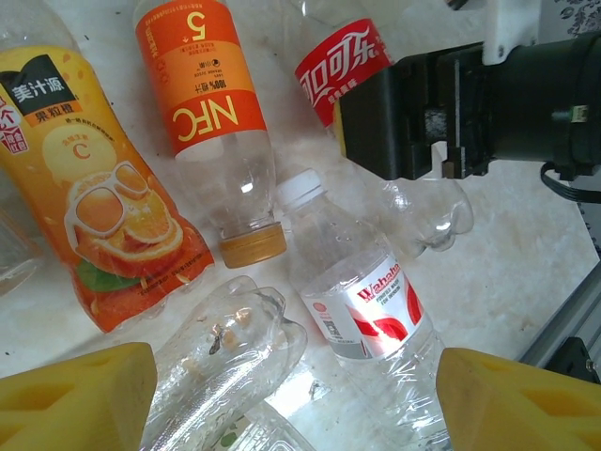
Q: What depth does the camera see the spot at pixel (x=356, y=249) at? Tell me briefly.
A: It's 23.0 centimetres away.
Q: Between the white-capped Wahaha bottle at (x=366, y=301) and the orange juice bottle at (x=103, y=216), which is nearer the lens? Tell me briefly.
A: Going with the orange juice bottle.
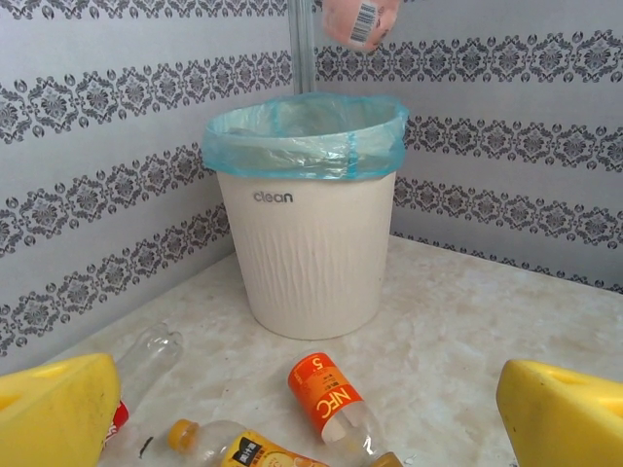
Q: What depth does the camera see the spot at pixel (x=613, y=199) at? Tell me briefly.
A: It's 61.6 centimetres away.
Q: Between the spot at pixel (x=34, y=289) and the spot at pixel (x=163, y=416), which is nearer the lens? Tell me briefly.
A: Going with the spot at pixel (x=163, y=416).
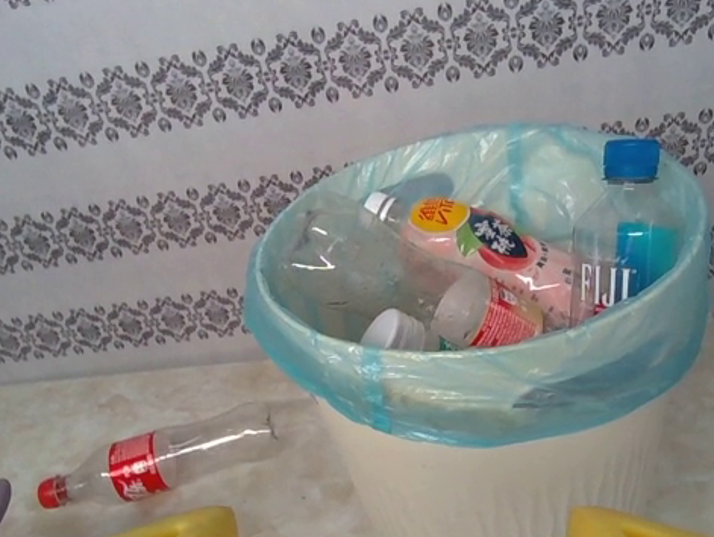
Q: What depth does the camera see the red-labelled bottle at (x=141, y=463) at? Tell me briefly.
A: It's 58.6 centimetres away.
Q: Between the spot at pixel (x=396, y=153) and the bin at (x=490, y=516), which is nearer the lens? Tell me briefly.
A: Going with the bin at (x=490, y=516).
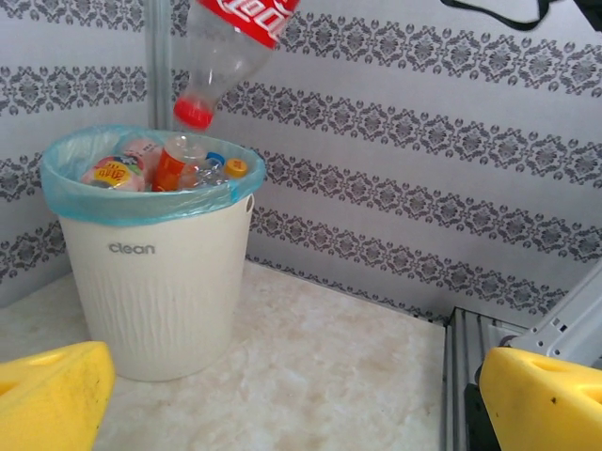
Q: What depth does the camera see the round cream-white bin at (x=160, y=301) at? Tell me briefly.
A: It's 46.4 centimetres away.
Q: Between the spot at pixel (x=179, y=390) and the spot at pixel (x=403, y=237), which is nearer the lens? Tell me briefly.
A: Going with the spot at pixel (x=179, y=390).
